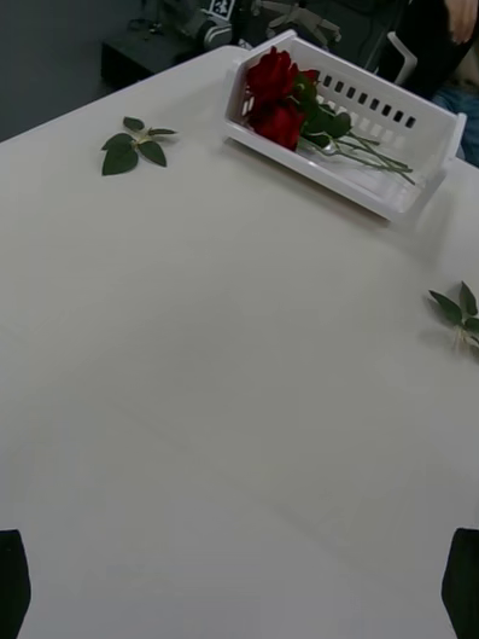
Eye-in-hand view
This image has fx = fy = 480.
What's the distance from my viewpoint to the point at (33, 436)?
Depth: 40.1 centimeters.
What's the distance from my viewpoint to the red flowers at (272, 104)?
Depth: 74.5 centimeters.
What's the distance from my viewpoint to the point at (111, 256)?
Depth: 55.5 centimeters.
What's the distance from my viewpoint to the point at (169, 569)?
Depth: 36.5 centimeters.
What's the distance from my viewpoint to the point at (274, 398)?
Depth: 49.0 centimeters.
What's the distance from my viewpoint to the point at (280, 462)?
Depth: 44.6 centimeters.
